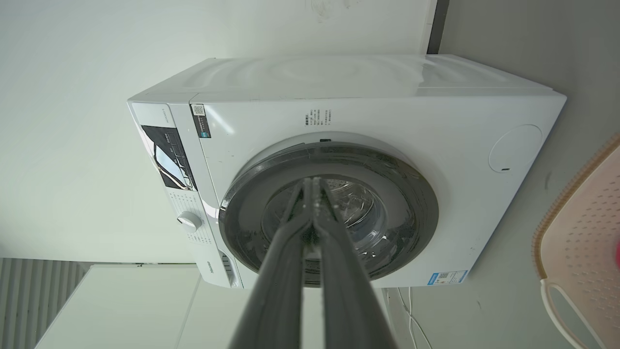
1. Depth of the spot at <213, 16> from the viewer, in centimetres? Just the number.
86.4
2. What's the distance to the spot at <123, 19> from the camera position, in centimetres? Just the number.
86.4
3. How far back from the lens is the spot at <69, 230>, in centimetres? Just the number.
147.2
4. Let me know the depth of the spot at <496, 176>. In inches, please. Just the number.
21.2
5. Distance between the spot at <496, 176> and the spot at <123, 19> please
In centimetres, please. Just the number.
129.0
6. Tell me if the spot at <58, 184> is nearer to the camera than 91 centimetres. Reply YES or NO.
NO.
